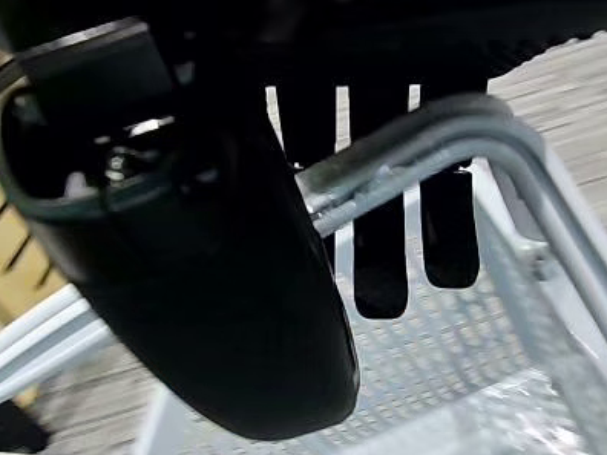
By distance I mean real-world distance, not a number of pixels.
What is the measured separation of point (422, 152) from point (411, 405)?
43.6 centimetres

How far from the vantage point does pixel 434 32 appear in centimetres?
5.4

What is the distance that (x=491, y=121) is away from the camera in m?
0.10

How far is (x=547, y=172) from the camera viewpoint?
117 mm

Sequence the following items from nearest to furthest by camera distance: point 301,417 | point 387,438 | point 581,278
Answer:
1. point 301,417
2. point 581,278
3. point 387,438

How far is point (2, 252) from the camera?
3.296 ft

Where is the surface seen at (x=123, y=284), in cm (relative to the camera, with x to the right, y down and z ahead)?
(-2.1, 0.7, 5.8)

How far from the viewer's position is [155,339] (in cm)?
6.3

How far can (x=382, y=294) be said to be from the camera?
0.379ft

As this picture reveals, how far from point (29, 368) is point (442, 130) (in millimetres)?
154

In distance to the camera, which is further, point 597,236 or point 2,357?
point 2,357

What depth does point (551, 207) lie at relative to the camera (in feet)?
0.40

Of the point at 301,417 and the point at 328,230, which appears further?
the point at 328,230

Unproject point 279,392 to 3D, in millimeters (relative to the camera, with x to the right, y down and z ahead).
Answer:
(-4, 27, 75)

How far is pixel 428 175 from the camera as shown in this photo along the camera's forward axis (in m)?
0.10

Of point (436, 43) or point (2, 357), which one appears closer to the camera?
point (436, 43)

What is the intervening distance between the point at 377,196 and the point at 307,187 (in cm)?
1.6

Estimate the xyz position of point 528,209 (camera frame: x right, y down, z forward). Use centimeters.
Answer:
(6.5, -0.5, 12.9)

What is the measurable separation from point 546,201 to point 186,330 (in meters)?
0.10

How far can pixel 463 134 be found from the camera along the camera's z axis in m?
0.10

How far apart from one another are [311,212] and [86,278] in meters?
0.05

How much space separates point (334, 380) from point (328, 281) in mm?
20

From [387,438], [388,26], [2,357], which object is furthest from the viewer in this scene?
[387,438]
